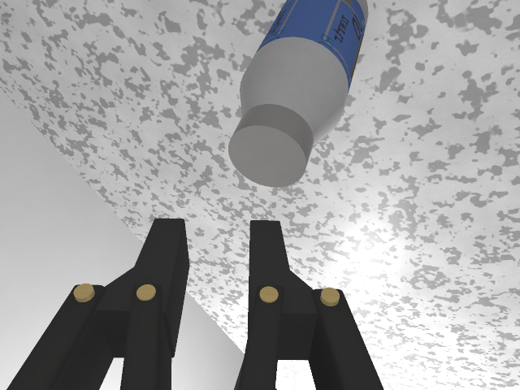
1. How much do the fingers need to go left or right to get in line with the bottle? Roughly is fine.
Right by 3 cm.
2. Moving forward 10 cm along where it's aimed, does the hand stay short of the bottle? Write 1 for yes and 0 for no.
0
3. How far does the point at (x=72, y=88) sit to either side of the jaws? Roughly is fine.
Left by 13 cm.
